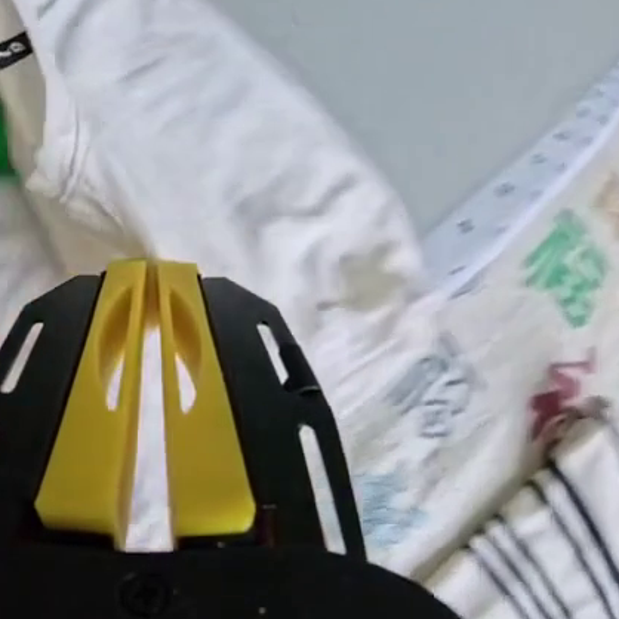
How far does the camera sit from pixel (x=160, y=61)? Measure in centimetres. Number only. 38.7
camera to pixel (x=150, y=169) distance pls
Measure in centimetres. Number only. 36.5
Pixel (x=431, y=492) from pixel (x=464, y=430), distance? Measure in centimetres. Number only. 6.4
Between pixel (x=464, y=440) and pixel (x=160, y=61), what's the distance? Measure in centimetres. Number only. 49.3
Between pixel (x=336, y=362) and pixel (x=150, y=169), how far is it? Measure in centimetres. Number only. 24.8
Estimate the distance from the camera to pixel (x=431, y=492). Measure in centimetres. Number only. 38.2
What's the camera's distance to pixel (x=341, y=381)? Measure in centimetres. Number only. 37.8
